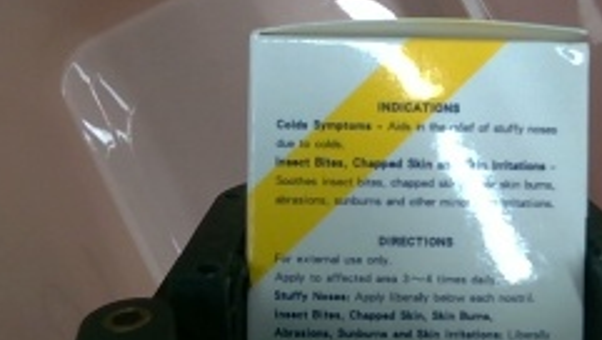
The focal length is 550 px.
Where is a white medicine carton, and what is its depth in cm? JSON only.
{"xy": [420, 116], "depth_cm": 7.6}
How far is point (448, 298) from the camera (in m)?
0.07
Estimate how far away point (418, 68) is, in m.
0.08
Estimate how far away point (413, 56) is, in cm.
7.7
